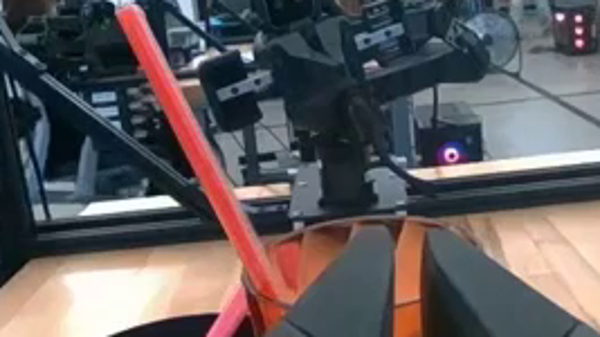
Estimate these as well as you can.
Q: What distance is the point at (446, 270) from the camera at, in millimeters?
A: Approximately 87 millimeters.
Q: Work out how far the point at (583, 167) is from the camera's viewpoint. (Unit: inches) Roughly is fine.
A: 29 inches or so.
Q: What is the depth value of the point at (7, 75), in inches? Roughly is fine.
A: Around 29 inches.
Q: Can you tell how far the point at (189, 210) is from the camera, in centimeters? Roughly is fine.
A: 75 centimeters, roughly.
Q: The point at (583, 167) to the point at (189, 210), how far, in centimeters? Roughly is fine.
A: About 41 centimeters, straight-line.
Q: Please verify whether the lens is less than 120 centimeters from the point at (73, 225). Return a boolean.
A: true
